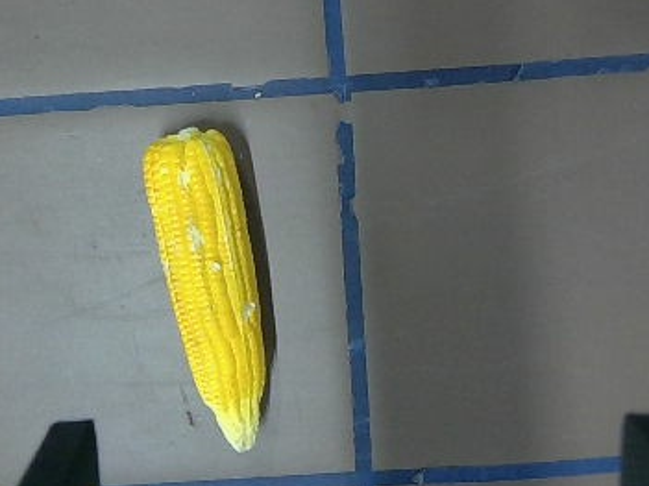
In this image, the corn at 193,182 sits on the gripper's left.
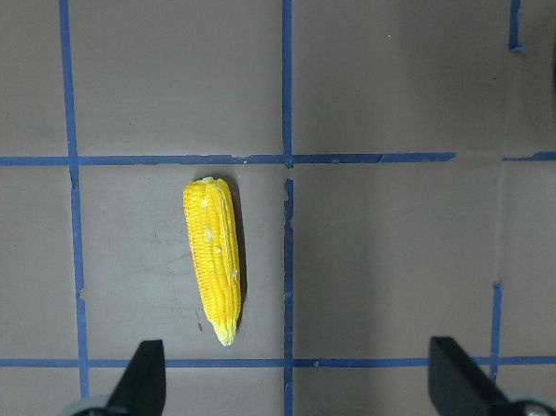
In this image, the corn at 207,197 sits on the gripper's left.
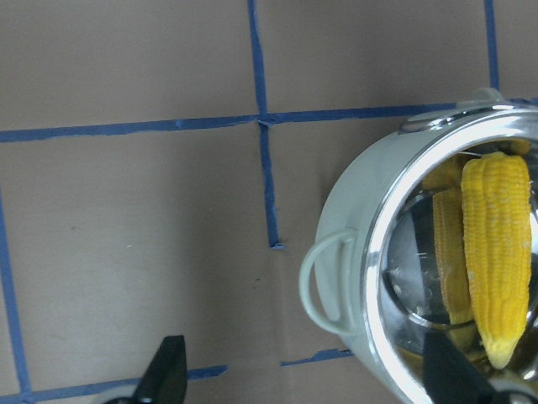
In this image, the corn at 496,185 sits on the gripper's right.
